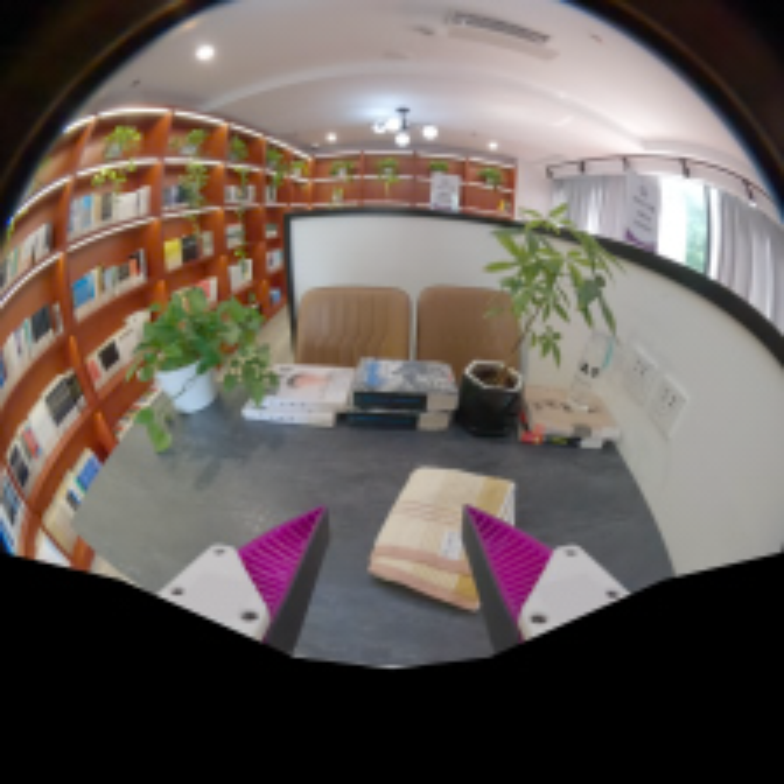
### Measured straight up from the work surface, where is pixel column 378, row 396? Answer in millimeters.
69

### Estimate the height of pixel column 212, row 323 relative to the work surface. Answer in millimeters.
205

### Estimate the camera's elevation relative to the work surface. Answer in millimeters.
408

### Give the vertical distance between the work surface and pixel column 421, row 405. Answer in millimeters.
52

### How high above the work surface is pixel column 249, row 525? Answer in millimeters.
0

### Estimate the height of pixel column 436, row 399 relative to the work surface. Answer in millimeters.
66

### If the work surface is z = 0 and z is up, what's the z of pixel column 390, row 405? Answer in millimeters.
50

